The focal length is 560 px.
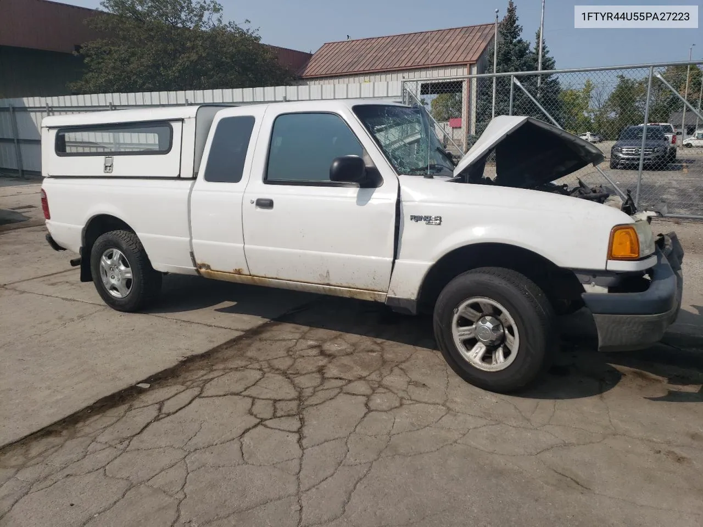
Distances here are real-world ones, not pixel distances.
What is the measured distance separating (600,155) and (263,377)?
3118 mm

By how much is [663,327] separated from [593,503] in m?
1.25

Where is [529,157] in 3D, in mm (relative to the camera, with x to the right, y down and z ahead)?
(1496, -890, 4711)

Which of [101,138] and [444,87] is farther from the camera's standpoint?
[444,87]

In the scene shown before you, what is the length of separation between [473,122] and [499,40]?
13.7 m

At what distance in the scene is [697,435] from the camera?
3277 millimetres

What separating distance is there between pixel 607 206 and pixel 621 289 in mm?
528

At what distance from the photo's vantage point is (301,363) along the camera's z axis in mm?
4367

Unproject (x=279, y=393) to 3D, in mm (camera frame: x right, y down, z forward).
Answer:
(-500, 899, 3873)

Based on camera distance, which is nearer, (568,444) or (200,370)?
(568,444)

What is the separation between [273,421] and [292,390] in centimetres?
44

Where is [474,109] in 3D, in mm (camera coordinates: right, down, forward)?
(3513, -4390, 15938)

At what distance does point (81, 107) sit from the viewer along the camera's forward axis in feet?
51.0

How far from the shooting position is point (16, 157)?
18266 millimetres

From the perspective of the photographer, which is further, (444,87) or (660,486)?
(444,87)

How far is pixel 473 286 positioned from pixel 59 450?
8.90 ft

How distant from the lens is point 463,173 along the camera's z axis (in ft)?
14.1

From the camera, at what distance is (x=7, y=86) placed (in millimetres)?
27812

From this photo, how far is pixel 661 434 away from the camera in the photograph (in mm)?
3301

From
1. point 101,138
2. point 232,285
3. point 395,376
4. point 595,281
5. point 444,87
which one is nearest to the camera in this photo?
point 595,281

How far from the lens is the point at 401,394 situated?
3.82 meters

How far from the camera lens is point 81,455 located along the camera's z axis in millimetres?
3188

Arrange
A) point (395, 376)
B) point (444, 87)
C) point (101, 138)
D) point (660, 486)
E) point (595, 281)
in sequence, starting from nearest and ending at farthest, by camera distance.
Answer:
point (660, 486), point (595, 281), point (395, 376), point (101, 138), point (444, 87)
